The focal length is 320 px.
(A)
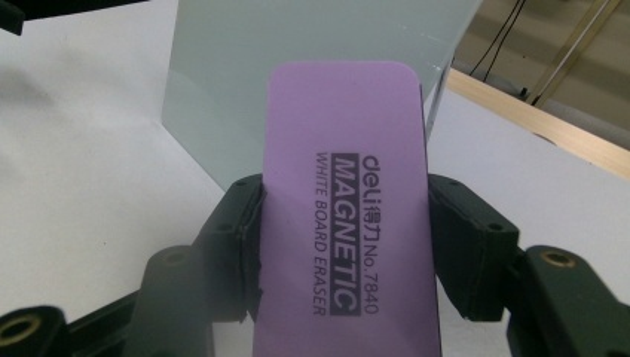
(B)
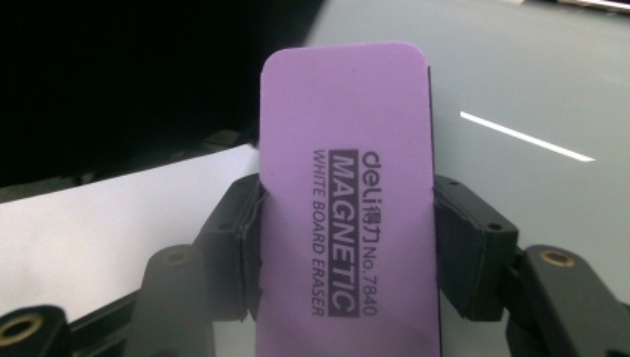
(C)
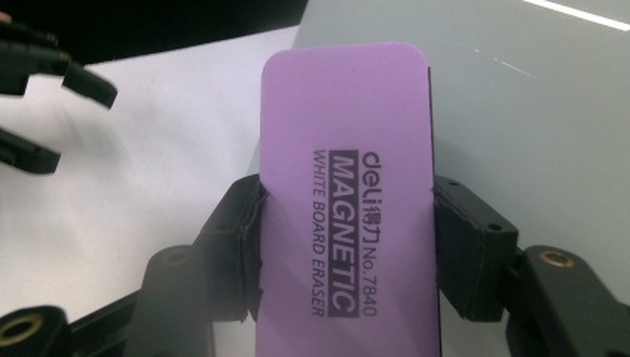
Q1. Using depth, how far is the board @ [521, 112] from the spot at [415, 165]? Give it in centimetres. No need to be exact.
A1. 8 centimetres or so.

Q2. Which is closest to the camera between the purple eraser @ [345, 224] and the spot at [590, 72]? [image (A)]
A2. The purple eraser @ [345, 224] sits closer.

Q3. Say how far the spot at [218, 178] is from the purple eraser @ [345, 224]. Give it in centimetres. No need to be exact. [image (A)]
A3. ~20 centimetres

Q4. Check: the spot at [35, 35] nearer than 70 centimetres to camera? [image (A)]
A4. Yes

